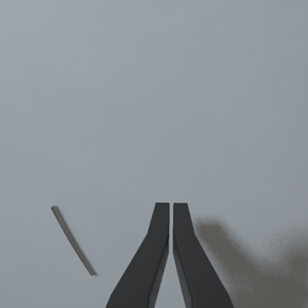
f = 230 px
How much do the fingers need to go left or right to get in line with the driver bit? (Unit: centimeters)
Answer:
Should be 7.8 cm to the left.
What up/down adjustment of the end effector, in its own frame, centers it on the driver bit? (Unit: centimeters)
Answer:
4.2 cm down.
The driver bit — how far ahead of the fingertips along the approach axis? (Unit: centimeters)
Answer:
Still 1.7 cm.
